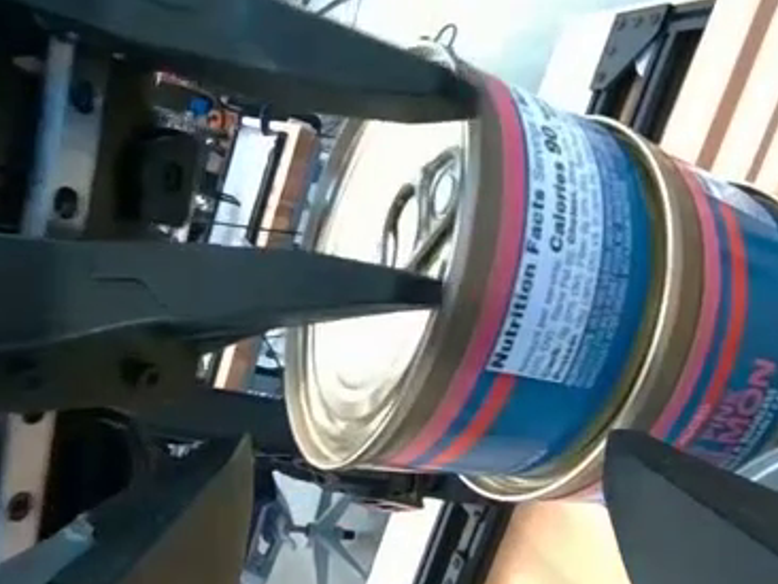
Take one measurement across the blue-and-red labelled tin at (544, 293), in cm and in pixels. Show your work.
Physical span: about 6.6 cm
Opposite edges: (497, 474), (589, 122)
Span in pixels = sqrt((589 - 497)^2 + (474 - 122)^2) = 364 px
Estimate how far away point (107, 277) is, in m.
0.111
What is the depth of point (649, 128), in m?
0.478
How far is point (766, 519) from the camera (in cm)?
7.4
